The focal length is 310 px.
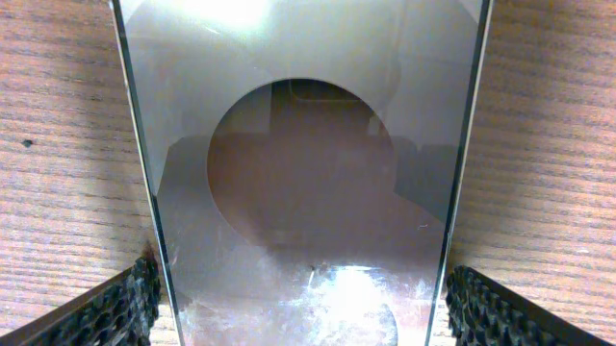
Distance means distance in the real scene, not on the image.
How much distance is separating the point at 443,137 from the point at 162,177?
0.248 feet

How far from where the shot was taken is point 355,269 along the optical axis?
94 mm

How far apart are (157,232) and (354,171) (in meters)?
0.060

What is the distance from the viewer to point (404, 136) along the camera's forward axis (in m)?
0.081

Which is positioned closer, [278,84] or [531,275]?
[278,84]

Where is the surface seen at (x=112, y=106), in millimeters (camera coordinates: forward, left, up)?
(79, 50, 17)

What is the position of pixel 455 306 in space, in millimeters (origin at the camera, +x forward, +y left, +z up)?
(91, -43, -39)

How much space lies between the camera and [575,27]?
0.242ft

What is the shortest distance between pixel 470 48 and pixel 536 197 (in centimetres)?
4.8

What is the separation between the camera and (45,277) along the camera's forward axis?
9.6 centimetres

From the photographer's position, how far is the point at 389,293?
98mm

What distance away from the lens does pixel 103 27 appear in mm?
73

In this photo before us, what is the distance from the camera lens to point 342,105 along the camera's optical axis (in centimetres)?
7.8

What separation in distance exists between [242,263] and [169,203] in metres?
0.027

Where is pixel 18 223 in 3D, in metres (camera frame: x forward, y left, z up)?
(0.090, 0.084, -0.014)

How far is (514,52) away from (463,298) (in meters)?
0.066

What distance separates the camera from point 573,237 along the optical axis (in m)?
0.093

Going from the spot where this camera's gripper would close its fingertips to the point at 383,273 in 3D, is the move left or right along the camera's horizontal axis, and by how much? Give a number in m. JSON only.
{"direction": "right", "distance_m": 0.023}

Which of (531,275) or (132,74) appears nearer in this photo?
(132,74)

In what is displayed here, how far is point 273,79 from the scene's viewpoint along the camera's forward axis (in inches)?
2.97

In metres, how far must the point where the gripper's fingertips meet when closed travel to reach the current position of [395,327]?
0.034

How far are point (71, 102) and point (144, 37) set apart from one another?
1.05 inches

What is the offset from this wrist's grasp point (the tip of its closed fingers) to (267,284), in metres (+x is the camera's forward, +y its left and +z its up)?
(0.000, 0.012, 0.000)
